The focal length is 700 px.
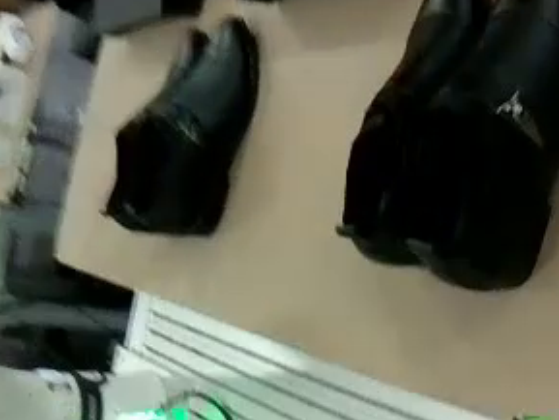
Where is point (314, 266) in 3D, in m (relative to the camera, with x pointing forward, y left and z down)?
(0.677, -0.034, 0.054)

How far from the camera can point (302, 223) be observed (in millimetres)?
702

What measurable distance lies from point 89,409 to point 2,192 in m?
1.112

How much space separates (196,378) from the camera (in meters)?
1.002

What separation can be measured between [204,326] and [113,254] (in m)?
0.170

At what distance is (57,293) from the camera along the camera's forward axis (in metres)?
2.158

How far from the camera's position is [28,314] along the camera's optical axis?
1981 mm

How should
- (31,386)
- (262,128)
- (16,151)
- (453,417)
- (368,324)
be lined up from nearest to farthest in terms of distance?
1. (368,324)
2. (453,417)
3. (262,128)
4. (31,386)
5. (16,151)

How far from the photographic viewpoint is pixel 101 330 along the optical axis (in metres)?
2.220

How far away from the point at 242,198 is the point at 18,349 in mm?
1554

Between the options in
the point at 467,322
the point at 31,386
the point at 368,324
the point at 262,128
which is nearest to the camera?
the point at 467,322

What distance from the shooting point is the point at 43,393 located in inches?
35.99

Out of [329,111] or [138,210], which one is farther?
[138,210]

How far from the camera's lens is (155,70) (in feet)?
3.314

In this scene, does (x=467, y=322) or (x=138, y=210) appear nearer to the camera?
(x=467, y=322)

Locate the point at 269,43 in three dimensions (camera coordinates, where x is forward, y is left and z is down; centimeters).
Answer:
(80.7, 1.1, -19.5)

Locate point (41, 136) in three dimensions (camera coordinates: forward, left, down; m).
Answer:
(2.049, 0.724, -0.230)

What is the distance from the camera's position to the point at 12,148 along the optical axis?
185.4cm

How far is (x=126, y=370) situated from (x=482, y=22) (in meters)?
0.836

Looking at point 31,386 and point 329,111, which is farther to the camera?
point 31,386

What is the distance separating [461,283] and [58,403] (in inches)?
26.02

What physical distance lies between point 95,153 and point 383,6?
0.597 metres

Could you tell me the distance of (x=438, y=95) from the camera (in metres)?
0.483
